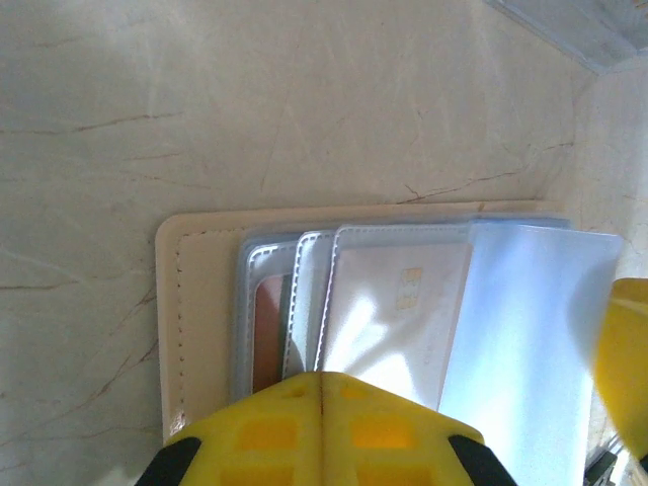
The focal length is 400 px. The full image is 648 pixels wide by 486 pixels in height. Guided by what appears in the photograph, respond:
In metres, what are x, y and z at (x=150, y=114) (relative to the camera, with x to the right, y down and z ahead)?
(-0.028, -0.021, 0.065)

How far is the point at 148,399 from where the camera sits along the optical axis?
0.261ft

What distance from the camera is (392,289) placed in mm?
111

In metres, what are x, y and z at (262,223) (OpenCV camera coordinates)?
(-0.012, -0.004, 0.084)

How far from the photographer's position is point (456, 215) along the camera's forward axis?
12.6 centimetres

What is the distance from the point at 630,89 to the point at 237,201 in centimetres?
20.4

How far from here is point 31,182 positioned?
5.8cm

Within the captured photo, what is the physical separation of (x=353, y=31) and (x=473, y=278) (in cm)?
9.1

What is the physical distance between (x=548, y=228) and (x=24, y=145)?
0.174 m

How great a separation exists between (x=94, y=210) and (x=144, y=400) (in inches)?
1.57

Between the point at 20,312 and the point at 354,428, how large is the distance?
0.189 feet

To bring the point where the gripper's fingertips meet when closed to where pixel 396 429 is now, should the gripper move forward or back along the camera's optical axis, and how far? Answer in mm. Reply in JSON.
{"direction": "back", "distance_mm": 23}

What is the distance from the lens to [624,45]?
0.137 m

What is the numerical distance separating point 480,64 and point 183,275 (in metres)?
0.100

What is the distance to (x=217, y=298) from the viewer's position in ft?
0.271

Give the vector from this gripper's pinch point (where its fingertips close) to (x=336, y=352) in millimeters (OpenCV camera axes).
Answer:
(4, -7, 10)

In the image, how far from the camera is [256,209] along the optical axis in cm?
8.2

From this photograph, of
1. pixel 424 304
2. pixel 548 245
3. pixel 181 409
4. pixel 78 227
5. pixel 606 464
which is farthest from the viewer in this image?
pixel 606 464

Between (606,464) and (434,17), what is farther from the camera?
(606,464)

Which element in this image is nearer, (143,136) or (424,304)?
(143,136)

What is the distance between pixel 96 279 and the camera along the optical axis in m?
0.067

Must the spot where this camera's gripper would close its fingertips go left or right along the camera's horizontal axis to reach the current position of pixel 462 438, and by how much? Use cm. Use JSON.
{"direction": "right", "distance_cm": 2.2}

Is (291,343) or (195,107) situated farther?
(291,343)

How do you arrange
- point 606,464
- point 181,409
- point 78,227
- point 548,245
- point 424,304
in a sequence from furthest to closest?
point 606,464
point 548,245
point 424,304
point 181,409
point 78,227

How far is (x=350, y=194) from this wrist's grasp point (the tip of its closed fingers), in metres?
0.048

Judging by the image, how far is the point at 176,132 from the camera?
2.70 inches

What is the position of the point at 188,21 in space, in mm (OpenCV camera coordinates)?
(-21, -37, 65)
